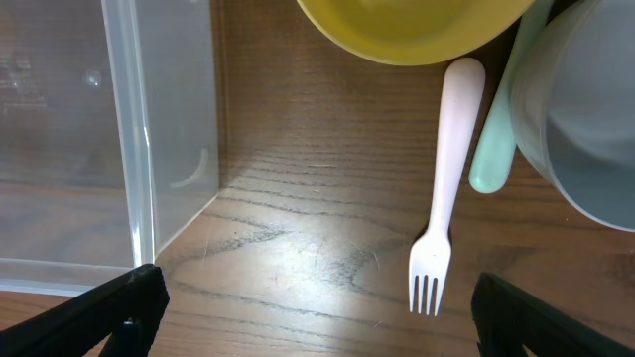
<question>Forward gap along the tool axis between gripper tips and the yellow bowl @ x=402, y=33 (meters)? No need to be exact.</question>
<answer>0.12 m</answer>
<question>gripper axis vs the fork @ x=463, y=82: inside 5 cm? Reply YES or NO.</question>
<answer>NO</answer>
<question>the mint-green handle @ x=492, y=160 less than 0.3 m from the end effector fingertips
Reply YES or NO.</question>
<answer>YES</answer>
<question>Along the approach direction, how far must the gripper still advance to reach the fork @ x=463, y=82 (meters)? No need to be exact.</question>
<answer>0.11 m</answer>
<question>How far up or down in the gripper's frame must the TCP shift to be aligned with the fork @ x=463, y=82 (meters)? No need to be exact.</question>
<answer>0.05 m up</answer>
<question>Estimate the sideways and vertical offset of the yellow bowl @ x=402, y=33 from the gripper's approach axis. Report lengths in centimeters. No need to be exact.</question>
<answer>5 cm right / 7 cm up</answer>
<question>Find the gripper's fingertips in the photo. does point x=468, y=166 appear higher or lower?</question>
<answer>higher</answer>
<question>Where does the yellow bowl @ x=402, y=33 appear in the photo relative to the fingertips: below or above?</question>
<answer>above</answer>
